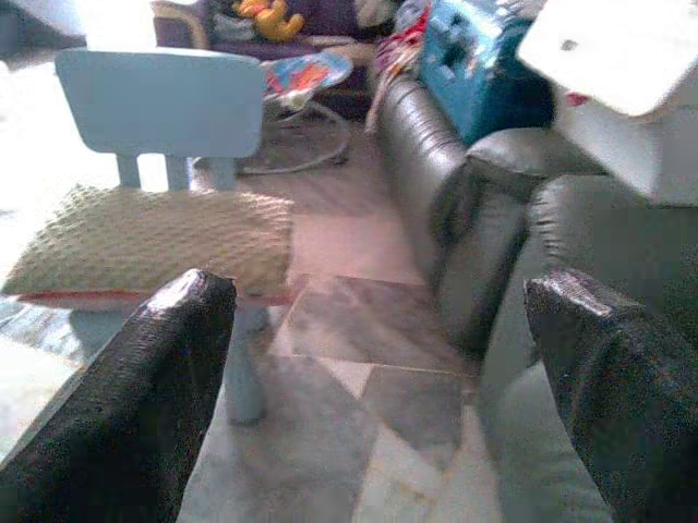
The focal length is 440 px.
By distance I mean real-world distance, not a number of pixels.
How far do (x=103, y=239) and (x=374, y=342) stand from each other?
2.223ft

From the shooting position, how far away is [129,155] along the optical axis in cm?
87.4

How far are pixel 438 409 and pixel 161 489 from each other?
102.6cm

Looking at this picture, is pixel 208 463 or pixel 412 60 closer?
pixel 208 463

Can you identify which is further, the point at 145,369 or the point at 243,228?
the point at 243,228

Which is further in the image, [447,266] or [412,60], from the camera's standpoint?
[412,60]

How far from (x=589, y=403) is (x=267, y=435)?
0.953 m

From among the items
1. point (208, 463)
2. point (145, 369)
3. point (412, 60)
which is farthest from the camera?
point (412, 60)

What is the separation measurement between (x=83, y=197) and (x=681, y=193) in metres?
0.979

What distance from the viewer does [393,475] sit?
0.892 meters

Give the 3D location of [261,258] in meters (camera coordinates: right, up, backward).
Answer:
(-0.148, -0.006, -0.749)

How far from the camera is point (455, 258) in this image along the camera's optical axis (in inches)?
41.03

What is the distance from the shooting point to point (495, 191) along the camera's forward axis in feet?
2.777

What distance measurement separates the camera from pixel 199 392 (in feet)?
0.266

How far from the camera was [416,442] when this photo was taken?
37.37 inches

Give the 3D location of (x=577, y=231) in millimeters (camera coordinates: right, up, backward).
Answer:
(308, 32, -599)

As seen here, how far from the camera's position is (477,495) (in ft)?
2.886

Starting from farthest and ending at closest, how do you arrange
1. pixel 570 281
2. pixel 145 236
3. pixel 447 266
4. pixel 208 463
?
pixel 447 266 → pixel 208 463 → pixel 145 236 → pixel 570 281

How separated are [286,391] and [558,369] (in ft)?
3.259

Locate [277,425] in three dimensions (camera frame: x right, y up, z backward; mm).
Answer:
(-154, -367, -955)

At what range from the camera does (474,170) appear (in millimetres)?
877

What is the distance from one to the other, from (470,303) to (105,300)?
2.312 ft

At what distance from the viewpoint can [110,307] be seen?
749mm
